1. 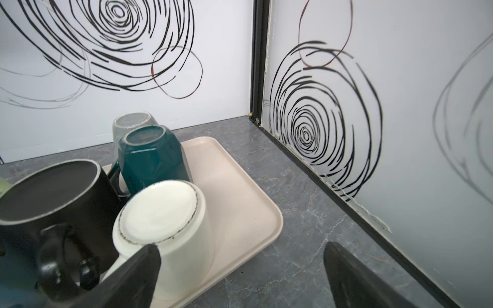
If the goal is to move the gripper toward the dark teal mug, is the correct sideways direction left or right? left
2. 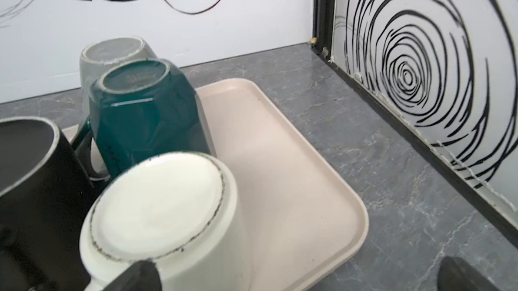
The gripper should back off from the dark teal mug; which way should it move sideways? right
